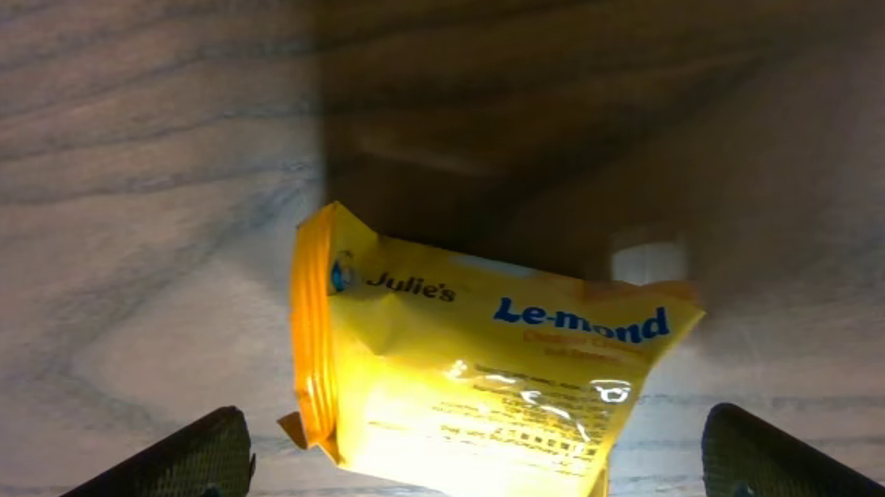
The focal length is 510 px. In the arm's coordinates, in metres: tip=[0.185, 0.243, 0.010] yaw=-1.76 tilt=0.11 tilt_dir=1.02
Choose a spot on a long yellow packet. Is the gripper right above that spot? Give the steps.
Long yellow packet: at (475, 360)
Where the gripper would land: (468, 444)
Offset right in the picture ~ 0.001 m
Offset up in the picture ~ 0.021 m
Picture right, in the arm's axes = (cos(yaw), sin(yaw)) = (cos(-1.76), sin(-1.76)) = (-0.188, -0.982)
Picture up, in the arm's axes = (-sin(yaw), cos(yaw)) = (0.982, -0.188)
Move = offset right * picture right + offset up * picture up = 0.001 * (-0.188, -0.982) + 0.021 * (0.982, -0.188) = (0.020, -0.005) m
Goal = tip + move = (0.185, 0.243) + (0.020, -0.005) = (0.205, 0.238) m
Length of the move = sqrt(0.020**2 + (-0.005)**2) = 0.021 m
Lined up (within 0.02 m)? 0.021 >= 0.02, so no
